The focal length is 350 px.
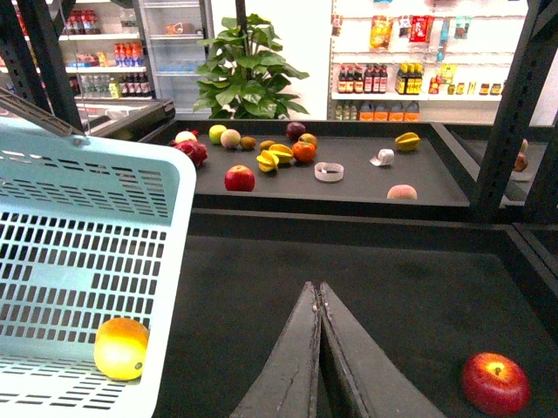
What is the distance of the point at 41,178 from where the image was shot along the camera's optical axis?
1.441 feet

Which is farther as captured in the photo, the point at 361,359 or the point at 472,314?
the point at 472,314

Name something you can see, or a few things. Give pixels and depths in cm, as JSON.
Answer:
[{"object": "red apple", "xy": [495, 384], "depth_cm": 44.9}]

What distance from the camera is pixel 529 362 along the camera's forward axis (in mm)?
547

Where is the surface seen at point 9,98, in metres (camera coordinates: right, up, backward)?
(-0.240, 0.102, -0.306)

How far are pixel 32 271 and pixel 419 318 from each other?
638mm

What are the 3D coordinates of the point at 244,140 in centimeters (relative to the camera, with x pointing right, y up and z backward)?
(-13.9, 29.2, -139.1)

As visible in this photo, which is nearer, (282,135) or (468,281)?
(468,281)

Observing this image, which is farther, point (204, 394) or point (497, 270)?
point (497, 270)

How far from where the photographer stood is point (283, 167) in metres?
1.23

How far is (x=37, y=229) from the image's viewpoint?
1.680 feet

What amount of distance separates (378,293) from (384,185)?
1.627 feet

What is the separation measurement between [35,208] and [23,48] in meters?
0.47

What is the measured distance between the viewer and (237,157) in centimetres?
132.8

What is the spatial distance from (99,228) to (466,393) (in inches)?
23.37

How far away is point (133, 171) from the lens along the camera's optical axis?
1.322ft

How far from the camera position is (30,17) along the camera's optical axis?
0.73 m

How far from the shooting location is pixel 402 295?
2.239 feet
